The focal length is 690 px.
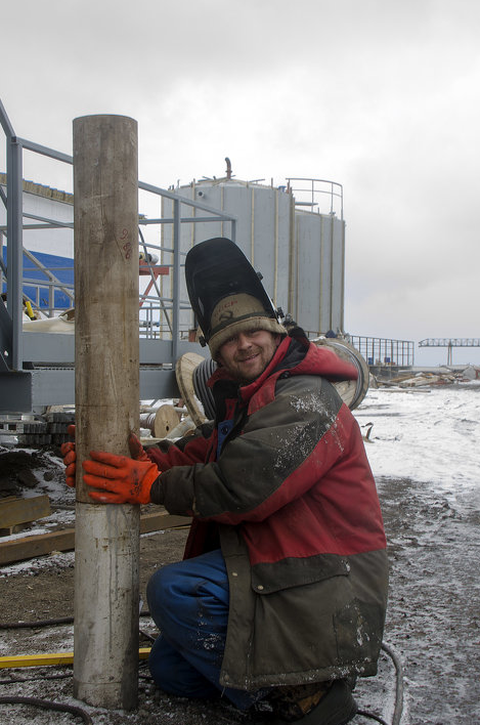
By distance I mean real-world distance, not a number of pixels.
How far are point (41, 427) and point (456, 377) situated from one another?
105 feet

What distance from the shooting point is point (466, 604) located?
12.8 ft

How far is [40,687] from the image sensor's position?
2.74 metres

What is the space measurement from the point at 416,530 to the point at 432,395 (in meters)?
17.4

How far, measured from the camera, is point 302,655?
230 centimetres

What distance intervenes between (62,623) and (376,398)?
18349 mm

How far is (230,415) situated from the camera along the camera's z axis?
112 inches

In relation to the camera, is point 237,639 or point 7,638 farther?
point 7,638

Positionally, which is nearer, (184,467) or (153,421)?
(184,467)

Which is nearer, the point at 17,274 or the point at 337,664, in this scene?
the point at 337,664

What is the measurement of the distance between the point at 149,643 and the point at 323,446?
5.03ft

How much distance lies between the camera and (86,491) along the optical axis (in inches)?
98.9

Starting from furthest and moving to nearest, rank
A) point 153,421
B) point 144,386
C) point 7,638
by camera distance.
point 153,421
point 144,386
point 7,638

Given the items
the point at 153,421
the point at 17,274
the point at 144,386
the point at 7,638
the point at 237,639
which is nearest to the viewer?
the point at 237,639

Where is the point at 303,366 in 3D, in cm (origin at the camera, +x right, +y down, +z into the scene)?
(24, 1, 263)

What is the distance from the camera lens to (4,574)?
14.6ft

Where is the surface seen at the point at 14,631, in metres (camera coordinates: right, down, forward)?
(-1.13, 1.35, 3.48)

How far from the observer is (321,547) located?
94.5 inches

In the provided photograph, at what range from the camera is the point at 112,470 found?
8.09ft

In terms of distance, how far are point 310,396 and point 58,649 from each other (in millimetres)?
1764

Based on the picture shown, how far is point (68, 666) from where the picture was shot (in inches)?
115

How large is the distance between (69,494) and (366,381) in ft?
13.3

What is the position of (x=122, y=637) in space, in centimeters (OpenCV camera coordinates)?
(-43, 100, 251)
